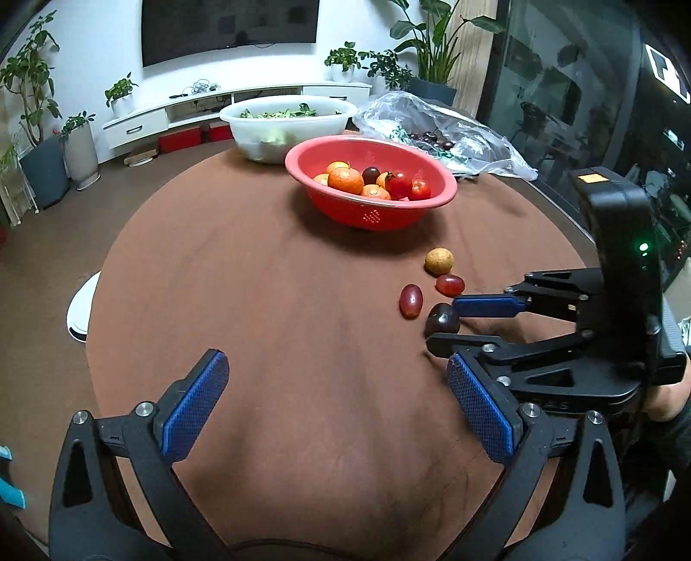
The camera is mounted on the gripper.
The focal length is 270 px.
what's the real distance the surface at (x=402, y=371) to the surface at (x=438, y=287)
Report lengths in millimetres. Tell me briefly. It's about 92 mm.
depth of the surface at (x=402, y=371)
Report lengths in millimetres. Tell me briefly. The surface at (x=402, y=371) sits about 178 mm away.
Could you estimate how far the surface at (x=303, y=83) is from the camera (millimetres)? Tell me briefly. That's 1506 mm.
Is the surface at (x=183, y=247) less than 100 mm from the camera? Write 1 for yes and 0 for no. 0
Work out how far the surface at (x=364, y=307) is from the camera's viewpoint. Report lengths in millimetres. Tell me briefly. It's 216 mm away.
